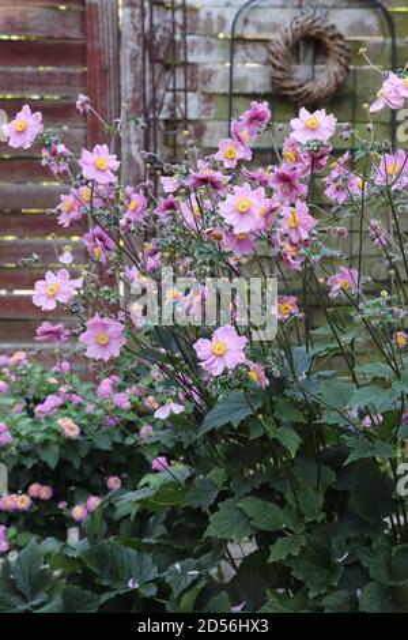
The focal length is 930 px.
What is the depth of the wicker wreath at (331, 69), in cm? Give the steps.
Endpoints: (311, 15), (311, 107)
Actual span ≈ 33.2 cm
Span in pixels = 107 − 15 = 92 px
Distance from the camera = focal length × actual span ÷ span in pixels = 930 × 33.2 ÷ 92 = 335.6 cm
